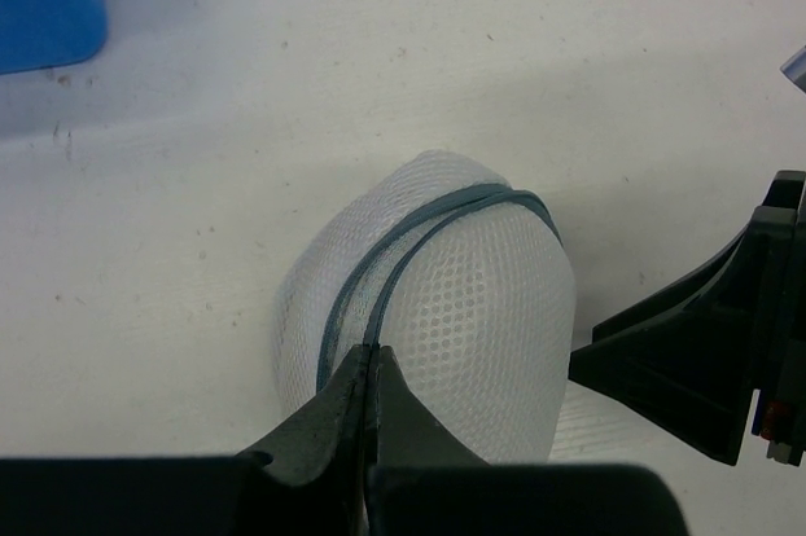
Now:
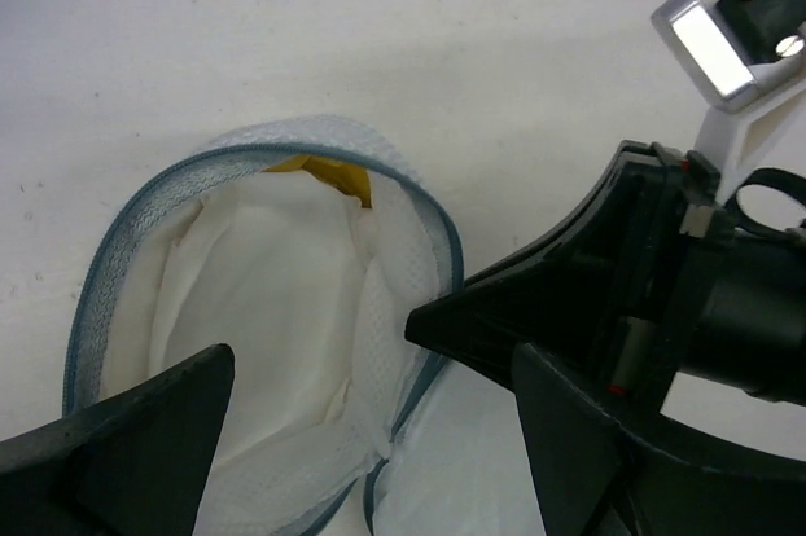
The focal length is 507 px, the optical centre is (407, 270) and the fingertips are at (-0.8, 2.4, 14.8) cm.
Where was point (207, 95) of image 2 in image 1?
[348, 146]
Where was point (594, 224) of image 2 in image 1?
[726, 278]
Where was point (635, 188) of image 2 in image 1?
[762, 246]
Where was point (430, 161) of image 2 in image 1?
[557, 197]
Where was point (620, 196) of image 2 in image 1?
[747, 253]
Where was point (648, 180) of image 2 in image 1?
[774, 238]
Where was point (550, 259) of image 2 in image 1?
[689, 311]
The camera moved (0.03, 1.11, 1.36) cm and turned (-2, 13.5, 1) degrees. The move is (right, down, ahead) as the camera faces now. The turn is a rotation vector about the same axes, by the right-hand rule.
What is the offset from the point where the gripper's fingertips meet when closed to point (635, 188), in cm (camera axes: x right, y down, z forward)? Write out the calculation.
Match in image 1: (762, 246)
Lens distortion: small
Without the rotation = (762, 246) rotated by (2, -13.5, -1) degrees = (607, 228)
Disparity in y = 228 - 188 = 40 px
Pixels from centre = 228 - 270 = -42 px
Depth = (focal length * move down - pixels from centre * move ahead) / disparity = (507 * 1.11 - (-42) * 1.36) / 40 = (562.77 - (-57.12)) / 40 = 619.89 / 40 = 15.5 cm
Right of the camera = (x - centre x) * depth / focal length = (635 - 407) * 15.5 / 507 = 7.0 cm
Down from the camera = (y - centre y) * depth / focal length = (188 - 270) * 15.5 / 507 = -2.5 cm
From the fingertips = (right, down, depth) - fingertips = (7.0, -2.5, 15.5) - (-0.8, 2.4, 14.8) = (7.8, -4.9, 0.7) cm
Between the fingers? no
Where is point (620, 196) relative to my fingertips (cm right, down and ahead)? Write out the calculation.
Match in image 1: (747, 253)
Lens distortion: small
Without the rotation = (747, 253) rotated by (2, -13.5, -1) degrees = (595, 234)
Disparity in y = 234 - 196 = 38 px
Pixels from centre = 234 - 270 = -36 px
Depth = (focal length * move down - pixels from centre * move ahead) / disparity = (507 * 1.11 - (-36) * 1.36) / 38 = (562.77 - (-48.96)) / 38 = 611.73 / 38 = 16.1 cm
Right of the camera = (x - centre x) * depth / focal length = (620 - 407) * 16.1 / 507 = 6.8 cm
Down from the camera = (y - centre y) * depth / focal length = (196 - 270) * 16.1 / 507 = -2.3 cm
From the fingertips = (right, down, depth) - fingertips = (6.8, -2.3, 16.1) - (-0.8, 2.4, 14.8) = (7.6, -4.7, 1.3) cm
Between the fingers? no
